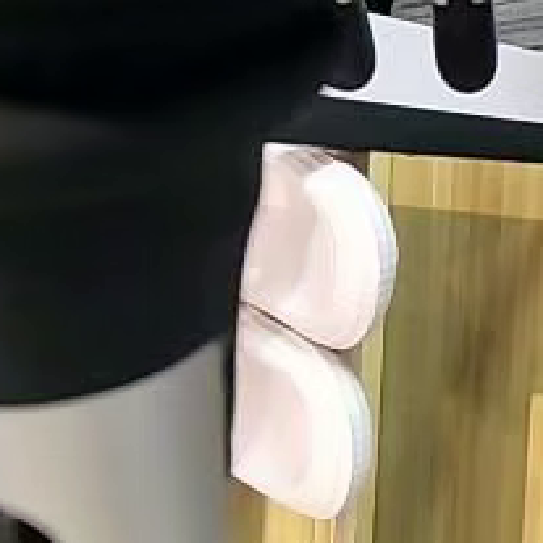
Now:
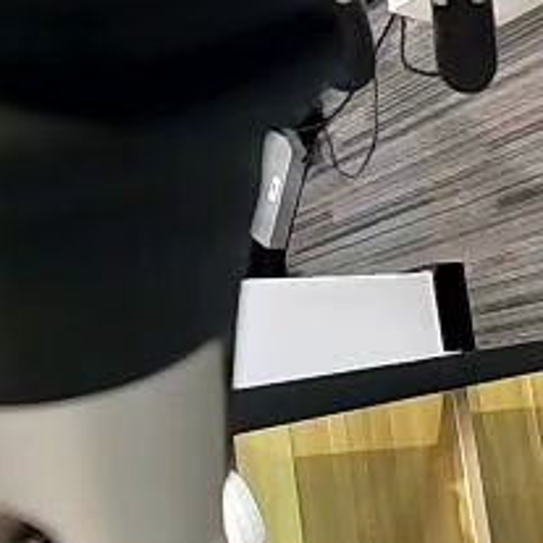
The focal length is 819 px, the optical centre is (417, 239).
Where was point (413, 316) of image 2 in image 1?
[527, 97]
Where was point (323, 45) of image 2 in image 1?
on the gripper
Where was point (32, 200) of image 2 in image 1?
on the gripper
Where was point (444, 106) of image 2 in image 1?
out of view
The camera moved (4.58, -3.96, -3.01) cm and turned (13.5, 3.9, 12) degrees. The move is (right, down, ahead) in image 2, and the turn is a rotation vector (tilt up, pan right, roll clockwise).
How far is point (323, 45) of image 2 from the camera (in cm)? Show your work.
Same point in image 1: it moves with the camera, so can't triangulate
Estimated depth ≈ 6.1 cm
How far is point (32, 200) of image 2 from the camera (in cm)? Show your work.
Same point in image 1: it moves with the camera, so can't triangulate
Estimated depth ≈ 5.0 cm
